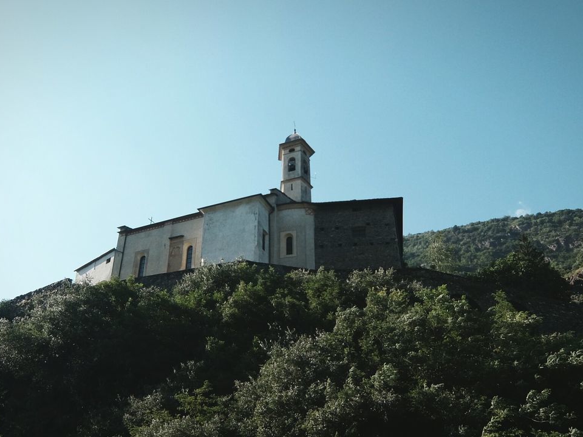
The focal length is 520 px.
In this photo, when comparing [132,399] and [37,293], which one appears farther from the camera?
[37,293]

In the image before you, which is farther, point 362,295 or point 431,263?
point 431,263

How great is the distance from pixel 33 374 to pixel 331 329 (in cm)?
1114

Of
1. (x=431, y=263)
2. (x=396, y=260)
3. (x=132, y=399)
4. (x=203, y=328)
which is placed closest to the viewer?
(x=132, y=399)

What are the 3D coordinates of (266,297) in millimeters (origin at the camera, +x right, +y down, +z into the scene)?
(-1025, 3260, 21416)

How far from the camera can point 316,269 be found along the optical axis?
29303mm

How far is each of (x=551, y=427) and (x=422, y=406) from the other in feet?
9.34

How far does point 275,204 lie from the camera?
3239 centimetres

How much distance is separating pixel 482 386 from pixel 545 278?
20.0 m

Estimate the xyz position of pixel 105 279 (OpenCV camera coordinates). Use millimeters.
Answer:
(-12853, 4221, 35383)

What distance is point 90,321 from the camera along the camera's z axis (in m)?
20.8

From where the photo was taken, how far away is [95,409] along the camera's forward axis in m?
17.4

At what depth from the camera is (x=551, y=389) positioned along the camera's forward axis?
13.7 meters

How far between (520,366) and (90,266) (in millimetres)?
32853

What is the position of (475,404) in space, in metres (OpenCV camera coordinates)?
(4.47, 4.53, 12.72)

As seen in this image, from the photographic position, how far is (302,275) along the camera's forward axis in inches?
950

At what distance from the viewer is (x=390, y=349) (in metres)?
15.1

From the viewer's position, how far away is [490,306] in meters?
21.4

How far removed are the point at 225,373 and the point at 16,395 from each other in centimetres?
786

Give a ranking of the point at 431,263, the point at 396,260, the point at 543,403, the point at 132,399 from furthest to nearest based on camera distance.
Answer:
the point at 431,263 > the point at 396,260 > the point at 132,399 > the point at 543,403

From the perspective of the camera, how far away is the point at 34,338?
65.1 feet

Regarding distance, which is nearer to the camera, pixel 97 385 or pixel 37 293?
pixel 97 385

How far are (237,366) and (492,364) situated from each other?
8.10 meters
